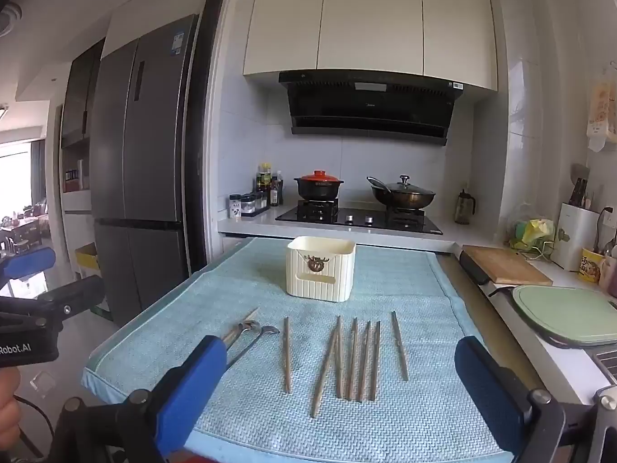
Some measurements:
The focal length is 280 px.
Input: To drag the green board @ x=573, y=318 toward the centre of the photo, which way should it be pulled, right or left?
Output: left
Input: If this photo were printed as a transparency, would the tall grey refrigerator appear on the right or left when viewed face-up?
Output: left
